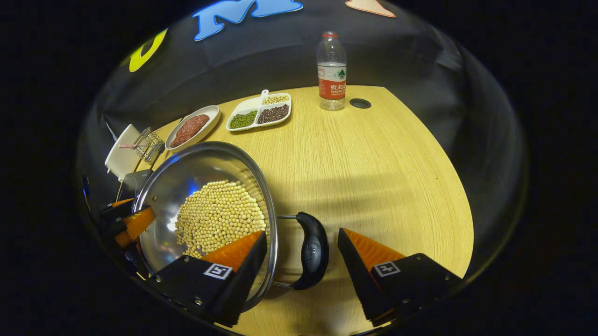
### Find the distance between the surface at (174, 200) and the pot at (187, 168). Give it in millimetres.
79

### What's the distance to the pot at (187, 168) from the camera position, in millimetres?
212

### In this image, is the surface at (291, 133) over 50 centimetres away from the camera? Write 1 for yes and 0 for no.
0

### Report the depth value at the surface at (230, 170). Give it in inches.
8.4

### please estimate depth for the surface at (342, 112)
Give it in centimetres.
30.7

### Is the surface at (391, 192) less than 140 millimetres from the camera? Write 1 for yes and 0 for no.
0

